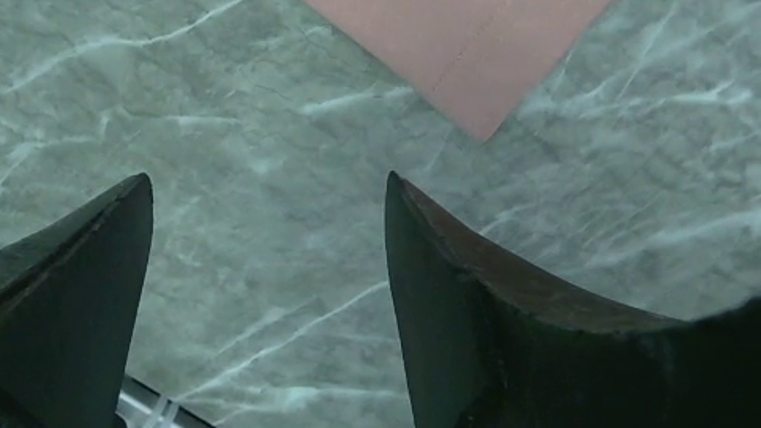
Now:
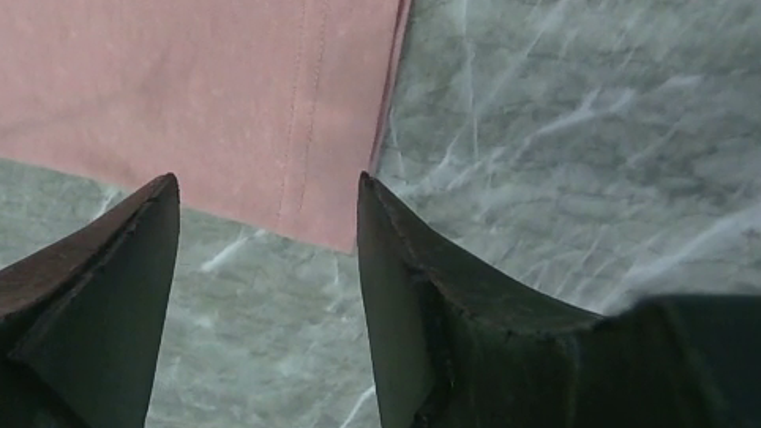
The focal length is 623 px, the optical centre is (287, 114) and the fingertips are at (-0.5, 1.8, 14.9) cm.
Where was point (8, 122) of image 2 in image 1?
out of view
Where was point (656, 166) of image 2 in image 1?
[725, 157]
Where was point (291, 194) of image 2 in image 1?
[464, 66]
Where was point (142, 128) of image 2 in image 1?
out of view
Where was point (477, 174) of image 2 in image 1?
[609, 114]
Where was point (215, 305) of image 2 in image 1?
[286, 152]
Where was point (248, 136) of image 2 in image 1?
out of view
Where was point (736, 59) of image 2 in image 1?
out of view
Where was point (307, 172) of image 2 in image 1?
[490, 53]
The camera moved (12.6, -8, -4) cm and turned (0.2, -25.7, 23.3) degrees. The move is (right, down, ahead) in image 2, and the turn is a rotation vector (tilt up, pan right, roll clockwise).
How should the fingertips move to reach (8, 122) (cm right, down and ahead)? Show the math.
Same point in image 1: out of view, so can't triangulate
Estimated depth ≈ 22.5 cm
Right of the camera = (x − centre x) × depth / focal length = (8 − 287) × 22.5 / 623 = -10.1 cm
Down from the camera = (y − centre y) × depth / focal length = (122 − 114) × 22.5 / 623 = 0.3 cm
From the fingertips = (right, down, depth) − fingertips = (-10.1, 0.3, 22.5) − (-0.5, 1.8, 14.9) = (-9.6, -1.5, 7.6) cm
Between the fingers? no
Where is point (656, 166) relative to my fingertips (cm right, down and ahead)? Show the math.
Same point in image 1: (725, 157)
Lens distortion: small
Corrected for the turn = (725, 157) rotated by (-0.2, 25.7, -23.3) degrees = (1353, -188)
Parallax in x = 1353 − 656 = 697 px
Pixels from centre = 1353 − 287 = 1066 px
Depth = (focal length × move right − pixels from centre × move ahead) / parallax = (623 × 12.6 − 1066 × (-4)) / 697 = (7849.8 − (-4264)) / 697 = 12113.8 / 697 = 17.4 cm
Right of the camera = (x − centre x) × depth / focal length = (656 − 287) × 17.4 / 623 = 10.3 cm
Down from the camera = (y − centre y) × depth / focal length = (166 − 114) × 17.4 / 623 = 1.5 cm
From the fingertips = (right, down, depth) − fingertips = (10.3, 1.5, 17.4) − (-0.5, 1.8, 14.9) = (10.8, -0.3, 2.5) cm
Between the fingers? no
